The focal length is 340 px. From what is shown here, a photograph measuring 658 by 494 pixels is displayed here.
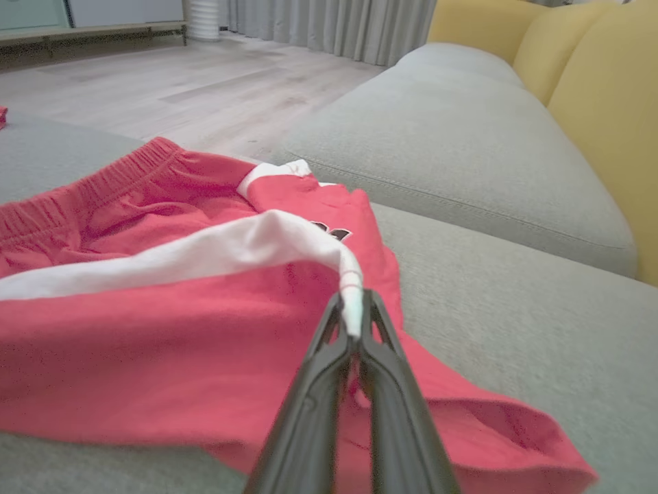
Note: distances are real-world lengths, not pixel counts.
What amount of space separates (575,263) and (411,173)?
23.3 centimetres

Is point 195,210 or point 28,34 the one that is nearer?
point 195,210

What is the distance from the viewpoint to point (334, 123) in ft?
1.792

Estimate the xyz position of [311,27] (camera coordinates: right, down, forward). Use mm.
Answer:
(-154, -2008, 3247)

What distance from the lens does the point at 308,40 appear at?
3.307m

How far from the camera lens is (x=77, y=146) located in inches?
12.93

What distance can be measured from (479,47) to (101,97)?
2.131m

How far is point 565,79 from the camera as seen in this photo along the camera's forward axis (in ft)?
3.565

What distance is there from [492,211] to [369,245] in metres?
0.302

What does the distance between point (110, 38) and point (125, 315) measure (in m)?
3.150

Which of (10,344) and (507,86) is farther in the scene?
(507,86)

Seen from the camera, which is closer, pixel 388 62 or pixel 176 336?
pixel 176 336

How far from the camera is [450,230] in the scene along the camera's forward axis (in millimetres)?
306

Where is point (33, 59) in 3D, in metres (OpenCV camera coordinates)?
(-1.571, -0.999, 1.901)

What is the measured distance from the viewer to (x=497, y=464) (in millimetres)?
100

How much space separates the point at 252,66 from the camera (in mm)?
2419

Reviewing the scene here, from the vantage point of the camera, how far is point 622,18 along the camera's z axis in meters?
0.856

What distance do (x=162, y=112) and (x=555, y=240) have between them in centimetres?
155.6

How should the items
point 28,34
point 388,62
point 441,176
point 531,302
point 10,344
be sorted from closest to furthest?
point 10,344 < point 531,302 < point 441,176 < point 28,34 < point 388,62

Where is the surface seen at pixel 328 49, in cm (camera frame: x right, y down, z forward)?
(0.3, -183.7, 329.9)

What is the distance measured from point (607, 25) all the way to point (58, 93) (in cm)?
202.6

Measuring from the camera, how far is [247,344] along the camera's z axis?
130 millimetres

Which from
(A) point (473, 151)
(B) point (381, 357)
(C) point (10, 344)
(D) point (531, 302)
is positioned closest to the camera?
(B) point (381, 357)
